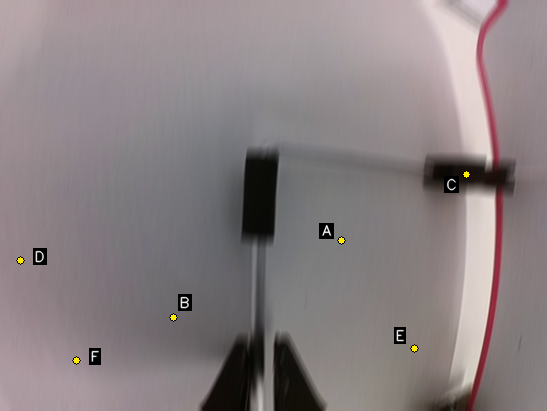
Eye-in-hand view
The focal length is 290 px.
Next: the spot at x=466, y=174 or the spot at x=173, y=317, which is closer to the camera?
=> spot at x=173, y=317
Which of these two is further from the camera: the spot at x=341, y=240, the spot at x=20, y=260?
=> spot at x=341, y=240
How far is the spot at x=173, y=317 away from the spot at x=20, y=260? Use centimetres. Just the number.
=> 5.6
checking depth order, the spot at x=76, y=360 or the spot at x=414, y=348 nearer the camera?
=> spot at x=76, y=360
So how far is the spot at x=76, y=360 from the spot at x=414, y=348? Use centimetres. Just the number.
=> 16.2
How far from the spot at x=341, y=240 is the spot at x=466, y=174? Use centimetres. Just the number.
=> 7.2
